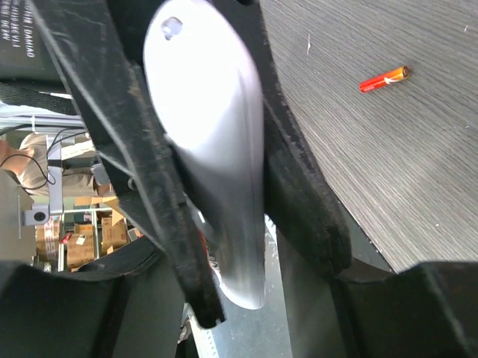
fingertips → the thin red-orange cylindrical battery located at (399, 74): 18.8 centimetres
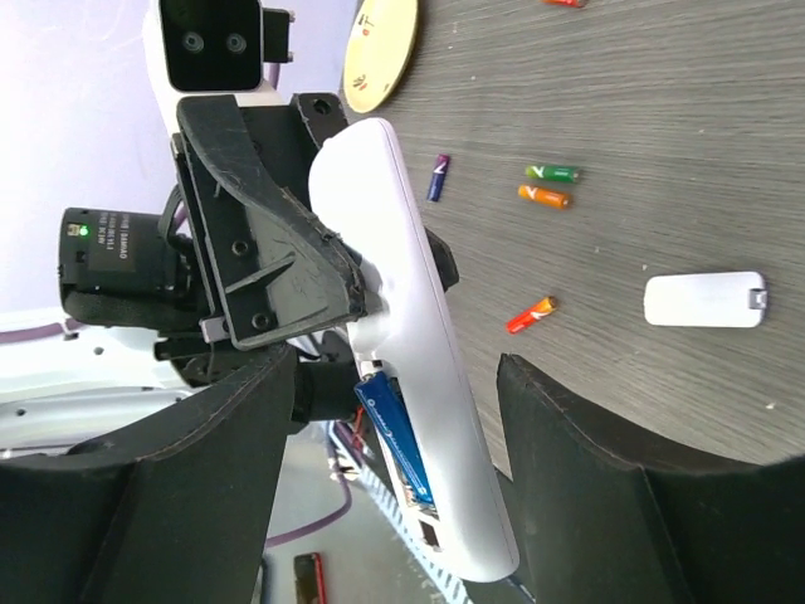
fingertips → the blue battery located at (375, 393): 1.1 centimetres
